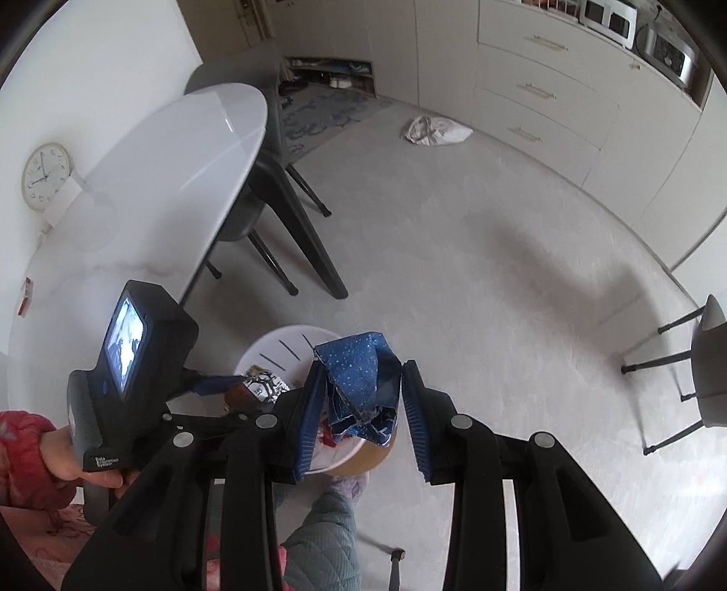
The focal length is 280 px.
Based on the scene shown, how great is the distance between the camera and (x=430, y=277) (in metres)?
1.062

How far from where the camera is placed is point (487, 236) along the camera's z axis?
1113 mm

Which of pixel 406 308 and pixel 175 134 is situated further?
pixel 406 308

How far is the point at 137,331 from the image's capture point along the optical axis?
0.094m

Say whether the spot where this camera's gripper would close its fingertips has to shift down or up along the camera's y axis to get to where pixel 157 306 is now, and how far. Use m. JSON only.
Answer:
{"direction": "up", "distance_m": 0.033}

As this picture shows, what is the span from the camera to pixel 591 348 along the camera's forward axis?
0.833 metres

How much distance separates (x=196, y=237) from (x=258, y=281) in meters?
0.910

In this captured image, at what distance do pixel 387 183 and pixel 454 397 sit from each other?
1.025 metres

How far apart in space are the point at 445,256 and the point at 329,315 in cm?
51.7

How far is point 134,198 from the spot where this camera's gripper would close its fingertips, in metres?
0.575

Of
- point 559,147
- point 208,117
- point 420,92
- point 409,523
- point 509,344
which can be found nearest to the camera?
point 208,117

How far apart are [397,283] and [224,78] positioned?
3.331 ft

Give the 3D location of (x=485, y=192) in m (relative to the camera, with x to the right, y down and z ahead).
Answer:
(0.606, -0.529, 1.226)

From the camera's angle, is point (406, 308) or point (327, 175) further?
point (327, 175)

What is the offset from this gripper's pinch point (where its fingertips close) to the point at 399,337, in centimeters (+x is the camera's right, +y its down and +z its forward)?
(12.7, 10.0, 84.9)

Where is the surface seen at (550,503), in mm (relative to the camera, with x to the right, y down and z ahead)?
(45, 49, 42)

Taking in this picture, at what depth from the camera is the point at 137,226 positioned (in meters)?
0.342

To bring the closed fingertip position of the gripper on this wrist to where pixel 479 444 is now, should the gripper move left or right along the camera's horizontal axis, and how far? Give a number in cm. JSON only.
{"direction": "right", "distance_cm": 3.0}

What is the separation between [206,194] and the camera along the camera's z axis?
1.107 ft

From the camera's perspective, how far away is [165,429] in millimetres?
109

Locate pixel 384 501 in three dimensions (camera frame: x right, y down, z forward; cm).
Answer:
(6.9, 66.0, 73.7)

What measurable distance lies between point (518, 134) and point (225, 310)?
1816 millimetres

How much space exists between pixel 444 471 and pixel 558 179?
5.807ft

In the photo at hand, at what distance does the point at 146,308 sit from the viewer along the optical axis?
97 mm

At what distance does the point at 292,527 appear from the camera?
719 mm

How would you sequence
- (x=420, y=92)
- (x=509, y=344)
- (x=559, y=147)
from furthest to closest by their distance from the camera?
(x=420, y=92)
(x=559, y=147)
(x=509, y=344)

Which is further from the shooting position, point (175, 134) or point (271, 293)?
point (271, 293)
